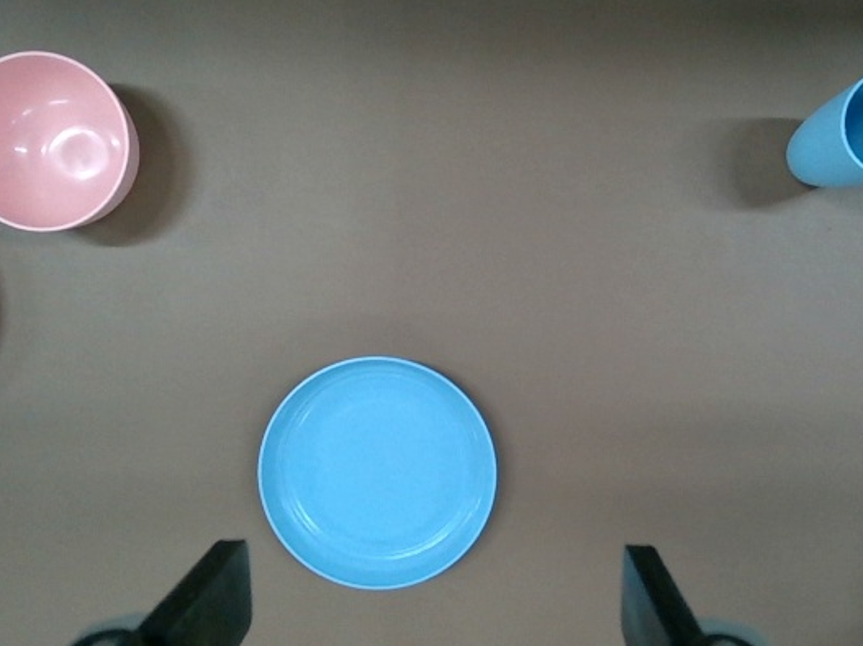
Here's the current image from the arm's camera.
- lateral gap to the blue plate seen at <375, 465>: left by 7.9 centimeters
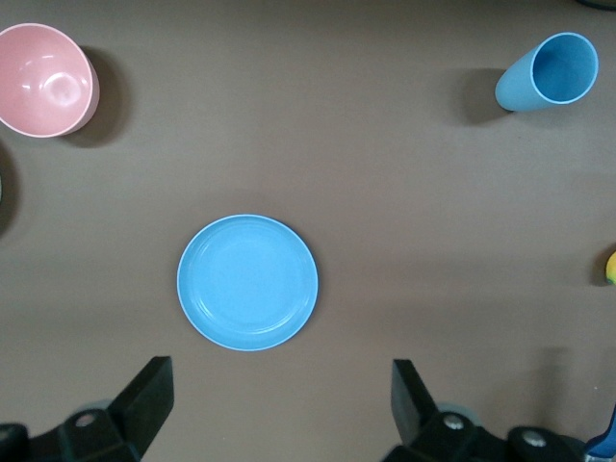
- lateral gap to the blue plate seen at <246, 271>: left by 7.8 centimeters
